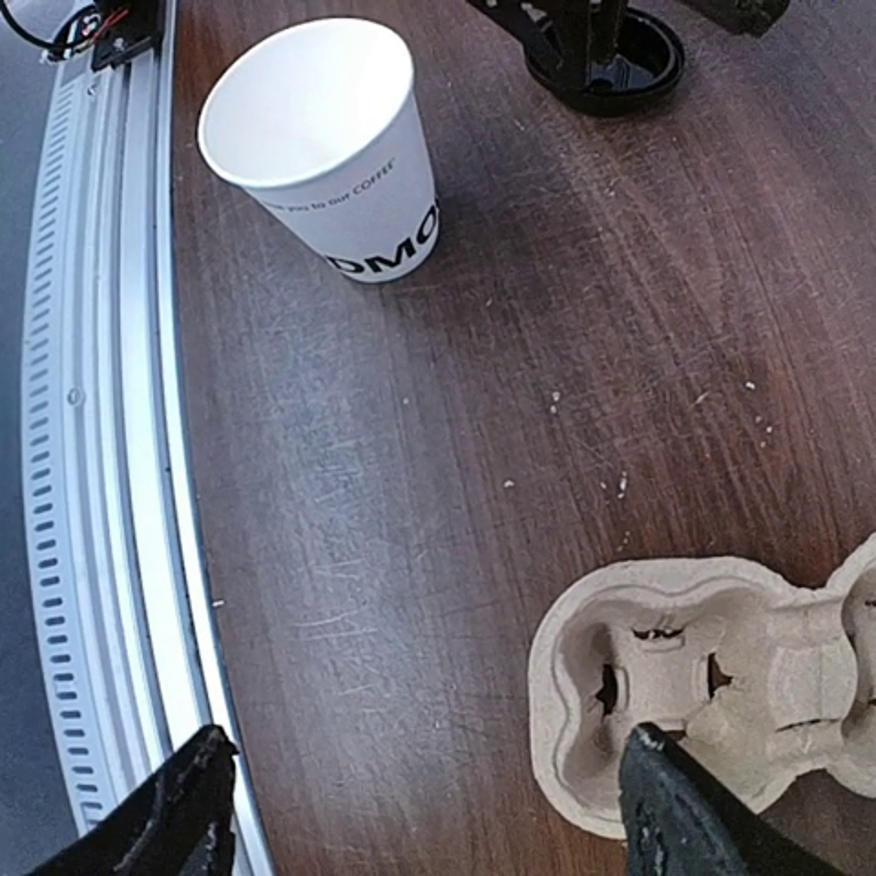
Would the hand remain short of the brown pulp cup carrier located at (853, 679) following a 4.4 in forward move along its axis?
1: Yes
2: No
2: No
teleop check: sideways distance from claw to the brown pulp cup carrier located at (853, 679)?
1: 6 in right
2: 6 in left
1: 6 in right
